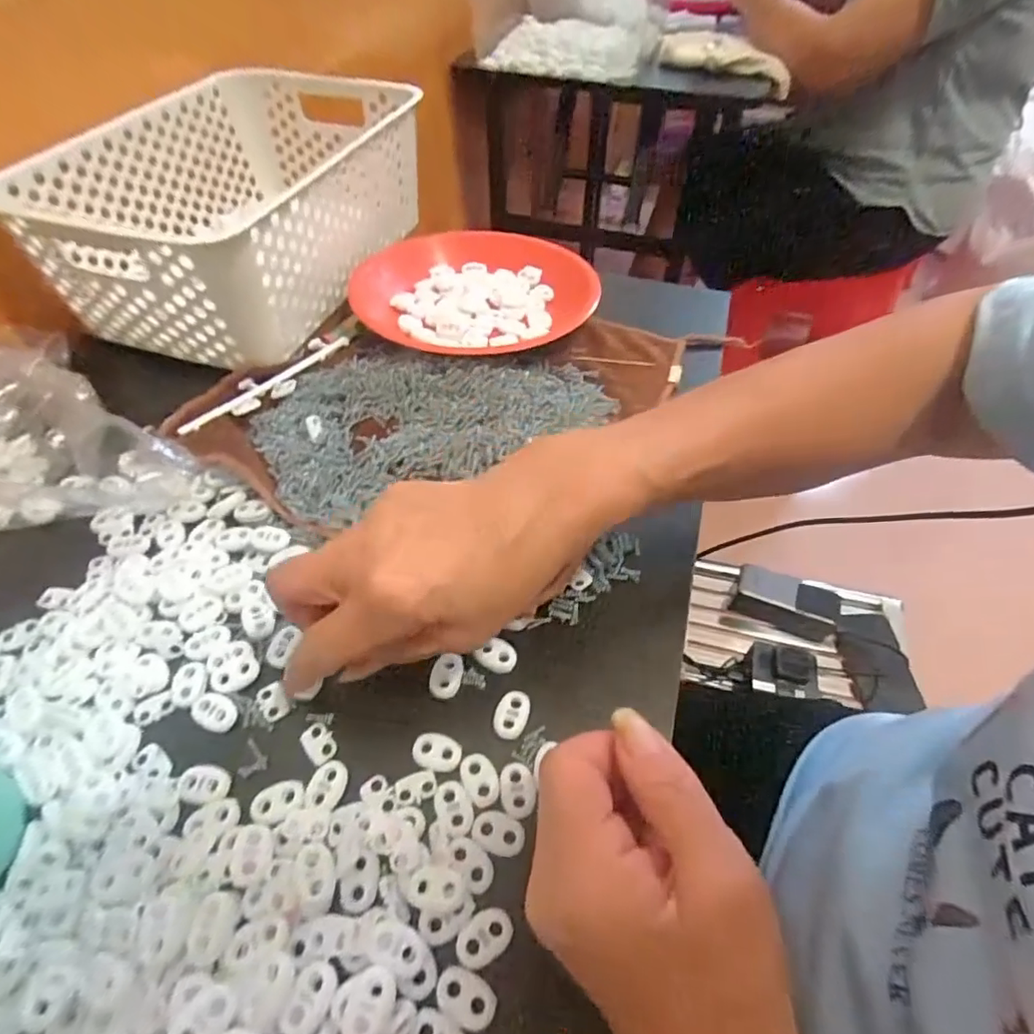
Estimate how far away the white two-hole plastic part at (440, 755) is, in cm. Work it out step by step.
Opposite edges: (412, 752), (462, 752)
True size ≈ 2.3 cm
Size in the image = 462 − 412 = 50 px
Focal length ≈ 580 px
Distance from the camera = focal length × true size / size in the image = 580 × 2.3 / 50 = 26.7 cm
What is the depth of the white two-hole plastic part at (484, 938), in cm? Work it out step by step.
Opposite edges: (507, 915), (460, 962)
True size ≈ 2.6 cm
Size in the image = √((507 − 460)² + (962 − 915)²) = 66 px
Distance from the camera = focal length × true size / size in the image = 580 × 2.6 / 66 = 22.8 cm
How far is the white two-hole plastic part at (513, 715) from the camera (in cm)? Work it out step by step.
Opposite edges: (511, 691), (511, 740)
True size ≈ 2.4 cm
Size in the image = 740 − 691 = 49 px
Distance from the camera = focal length × true size / size in the image = 580 × 2.4 / 49 = 28.4 cm
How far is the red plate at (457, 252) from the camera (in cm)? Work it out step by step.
Opposite edges: (348, 292), (601, 292)
True size ≈ 21.2 cm
Size in the image = 601 − 348 = 253 px
Distance from the camera = focal length × true size / size in the image = 580 × 21.2 / 253 = 48.6 cm
